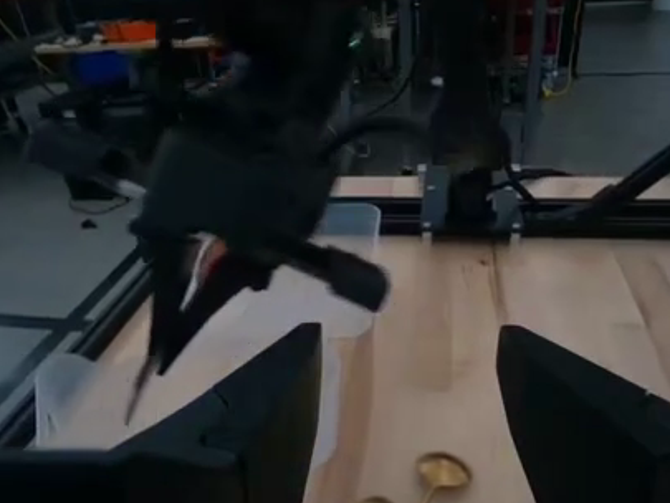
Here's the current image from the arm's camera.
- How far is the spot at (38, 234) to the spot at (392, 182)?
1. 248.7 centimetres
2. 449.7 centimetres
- 1.
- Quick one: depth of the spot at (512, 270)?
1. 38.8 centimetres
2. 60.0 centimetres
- 2.
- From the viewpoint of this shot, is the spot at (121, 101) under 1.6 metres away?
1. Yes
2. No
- 2.
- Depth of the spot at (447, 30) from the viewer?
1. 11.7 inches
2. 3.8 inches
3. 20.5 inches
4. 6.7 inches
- 3.
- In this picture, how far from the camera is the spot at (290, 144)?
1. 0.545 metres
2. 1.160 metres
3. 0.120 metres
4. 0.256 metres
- 4.
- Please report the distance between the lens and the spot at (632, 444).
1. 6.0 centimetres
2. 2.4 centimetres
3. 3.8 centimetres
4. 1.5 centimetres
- 1.
